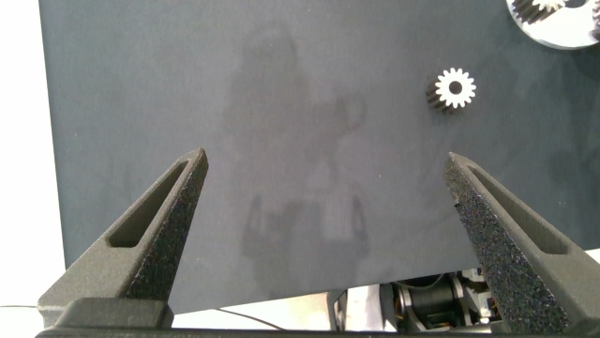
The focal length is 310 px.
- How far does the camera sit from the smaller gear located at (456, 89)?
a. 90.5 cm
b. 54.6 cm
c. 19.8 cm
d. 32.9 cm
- d
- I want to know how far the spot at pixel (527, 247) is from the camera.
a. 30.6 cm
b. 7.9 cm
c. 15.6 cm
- b
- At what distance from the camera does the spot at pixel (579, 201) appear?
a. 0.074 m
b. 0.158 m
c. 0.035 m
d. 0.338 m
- d
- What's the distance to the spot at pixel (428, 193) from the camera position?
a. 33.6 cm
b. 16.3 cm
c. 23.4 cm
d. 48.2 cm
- a
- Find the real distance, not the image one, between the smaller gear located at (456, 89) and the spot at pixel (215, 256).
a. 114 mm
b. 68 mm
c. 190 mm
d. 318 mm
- d
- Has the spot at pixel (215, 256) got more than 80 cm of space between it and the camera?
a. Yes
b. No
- b
